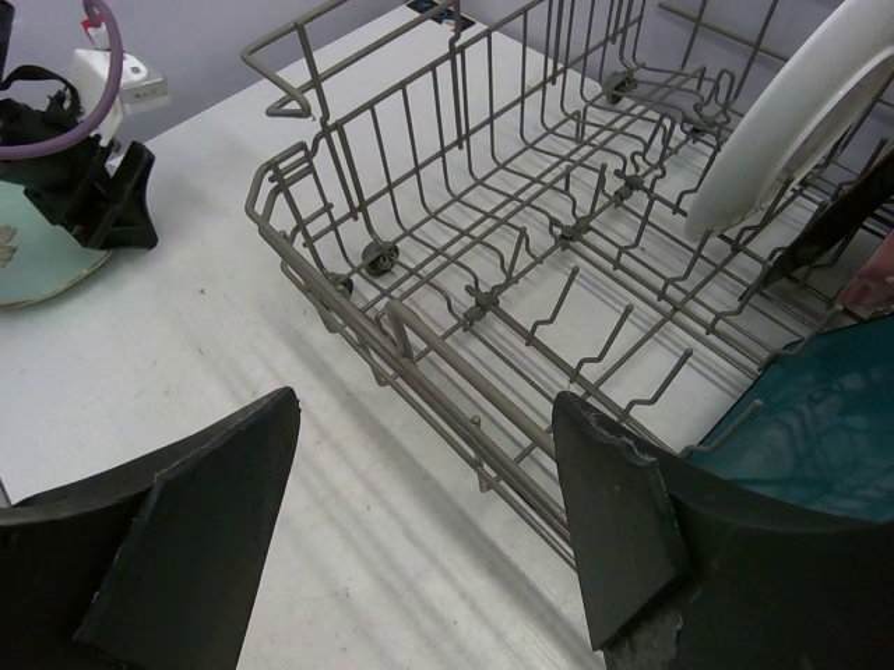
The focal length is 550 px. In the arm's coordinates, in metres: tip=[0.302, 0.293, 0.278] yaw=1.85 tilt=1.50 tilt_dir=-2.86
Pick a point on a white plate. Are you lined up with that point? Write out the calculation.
White plate: pixel (782, 126)
Spot straight below the gripper: (465, 590)
Error right in the image ≈ 0.194 m
Error up in the image ≈ 0.211 m
Image right, in the arm's axes = (cos(yaw), sin(yaw)) = (cos(1.85), sin(1.85)) = (-0.276, 0.961)
Image up, in the arm's axes = (-sin(yaw), cos(yaw)) = (-0.961, -0.276)
Move = error right * image right + error up * image up = 0.194 * (-0.276, 0.961) + 0.211 * (-0.961, -0.276) = (-0.256, 0.128) m
Goal = tip + move = (0.302, 0.293) + (-0.256, 0.128) = (0.046, 0.421) m
Length of the move = sqrt((-0.256)^2 + 0.128^2) = 0.286 m
Lined up (within 0.02 m)? 0.286 >= 0.02, so no
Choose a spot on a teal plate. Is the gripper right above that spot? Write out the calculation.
Teal plate: pixel (817, 418)
Spot straight below the gripper: (465, 590)
Error right in the image ≈ 0.215 m
Error up in the image ≈ 0.078 m
Image right, in the arm's axes = (cos(yaw), sin(yaw)) = (cos(1.85), sin(1.85)) = (-0.276, 0.961)
Image up, in the arm's axes = (-sin(yaw), cos(yaw)) = (-0.961, -0.276)
Move = error right * image right + error up * image up = 0.215 * (-0.276, 0.961) + 0.078 * (-0.961, -0.276) = (-0.134, 0.185) m
Goal = tip + move = (0.302, 0.293) + (-0.134, 0.185) = (0.168, 0.478) m
Length of the move = sqrt((-0.134)^2 + 0.185^2) = 0.228 m
Lined up (within 0.02 m)? 0.228 >= 0.02, so no
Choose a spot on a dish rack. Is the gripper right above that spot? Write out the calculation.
Dish rack: pixel (461, 279)
Spot straight below the gripper: (465, 590)
Error right in the image ≈ 0.000 m
Error up in the image ≈ 0.251 m
Image right, in the arm's axes = (cos(yaw), sin(yaw)) = (cos(1.85), sin(1.85)) = (-0.276, 0.961)
Image up, in the arm's axes = (-sin(yaw), cos(yaw)) = (-0.961, -0.276)
Move = error right * image right + error up * image up = 0.000 * (-0.276, 0.961) + 0.251 * (-0.961, -0.276) = (-0.241, -0.069) m
Goal = tip + move = (0.302, 0.293) + (-0.241, -0.069) = (0.061, 0.224) m
Length of the move = sqrt((-0.241)^2 + (-0.069)^2) = 0.251 m
Lined up (within 0.02 m)? 0.251 >= 0.02, so no
